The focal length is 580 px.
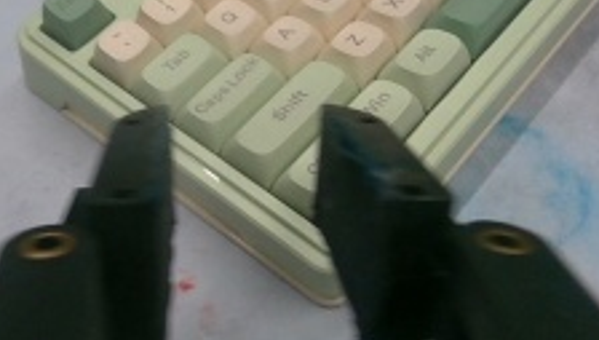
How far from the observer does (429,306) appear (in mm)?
89

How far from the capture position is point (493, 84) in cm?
17.6

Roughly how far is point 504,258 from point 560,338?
0.050ft

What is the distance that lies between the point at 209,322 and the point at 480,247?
0.099m

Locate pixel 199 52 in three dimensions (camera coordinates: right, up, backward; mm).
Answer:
(-31, 36, -175)

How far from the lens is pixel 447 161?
16.9 centimetres

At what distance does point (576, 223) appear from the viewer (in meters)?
0.172

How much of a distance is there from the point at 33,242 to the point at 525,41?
15.7 centimetres

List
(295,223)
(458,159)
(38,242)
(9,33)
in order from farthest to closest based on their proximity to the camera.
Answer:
(9,33), (458,159), (295,223), (38,242)

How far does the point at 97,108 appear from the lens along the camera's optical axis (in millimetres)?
178

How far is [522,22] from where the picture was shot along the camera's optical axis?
7.32 inches

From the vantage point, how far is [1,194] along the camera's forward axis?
0.620 ft

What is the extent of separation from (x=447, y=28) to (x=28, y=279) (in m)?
0.147

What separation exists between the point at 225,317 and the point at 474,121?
0.089 meters

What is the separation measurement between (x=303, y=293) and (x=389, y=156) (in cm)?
7.6

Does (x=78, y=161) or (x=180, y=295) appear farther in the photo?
(x=78, y=161)

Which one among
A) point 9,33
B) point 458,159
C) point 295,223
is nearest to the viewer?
point 295,223

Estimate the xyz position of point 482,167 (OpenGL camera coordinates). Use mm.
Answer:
(54, 1, -183)

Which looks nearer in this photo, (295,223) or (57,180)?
(295,223)

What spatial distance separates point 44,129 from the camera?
8.05 inches

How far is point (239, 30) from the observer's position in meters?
0.180

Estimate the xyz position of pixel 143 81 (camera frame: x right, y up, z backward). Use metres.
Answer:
(-0.047, 0.027, -0.171)

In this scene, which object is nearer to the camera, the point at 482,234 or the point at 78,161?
the point at 482,234
